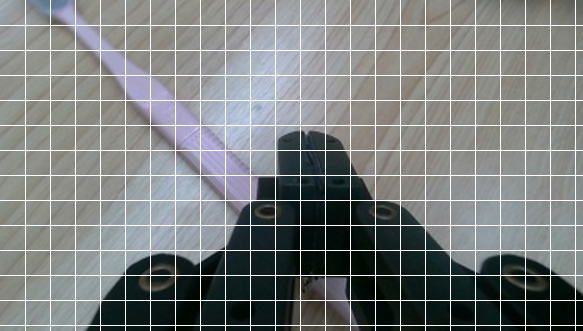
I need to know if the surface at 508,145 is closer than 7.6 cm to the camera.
nope

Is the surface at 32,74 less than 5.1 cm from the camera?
nope

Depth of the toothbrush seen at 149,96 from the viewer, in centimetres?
Estimated at 12.2 cm.

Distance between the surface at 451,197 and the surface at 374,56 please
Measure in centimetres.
Approximately 6.3 cm.

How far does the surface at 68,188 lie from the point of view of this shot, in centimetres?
It's 10.9 cm away.

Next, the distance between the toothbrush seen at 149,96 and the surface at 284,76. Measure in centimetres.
About 5.1 cm, straight-line.

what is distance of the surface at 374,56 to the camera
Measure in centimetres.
Roughly 13.8 cm from the viewpoint.

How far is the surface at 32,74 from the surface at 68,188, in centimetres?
Just about 4.7 cm.

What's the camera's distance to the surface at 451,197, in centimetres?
12.2 cm from the camera.

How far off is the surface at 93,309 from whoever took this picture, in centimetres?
Estimated at 9.8 cm.

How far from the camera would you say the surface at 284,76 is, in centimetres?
Roughly 13.1 cm.

